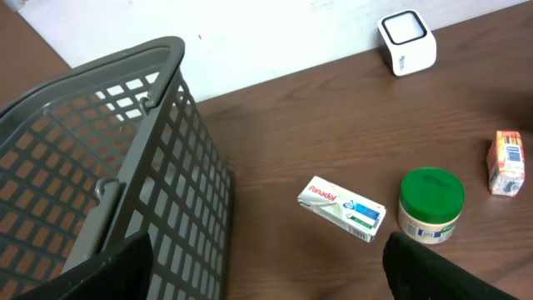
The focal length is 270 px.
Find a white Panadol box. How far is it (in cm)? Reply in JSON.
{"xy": [346, 208], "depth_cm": 38.7}
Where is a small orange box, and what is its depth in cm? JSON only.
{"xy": [505, 162], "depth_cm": 33.9}
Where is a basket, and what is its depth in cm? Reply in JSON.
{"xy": [104, 133], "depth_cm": 45.2}
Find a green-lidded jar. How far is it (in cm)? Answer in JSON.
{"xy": [431, 195], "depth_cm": 30.7}
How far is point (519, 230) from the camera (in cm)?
33.2
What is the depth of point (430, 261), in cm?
7.0
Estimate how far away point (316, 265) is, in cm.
37.8
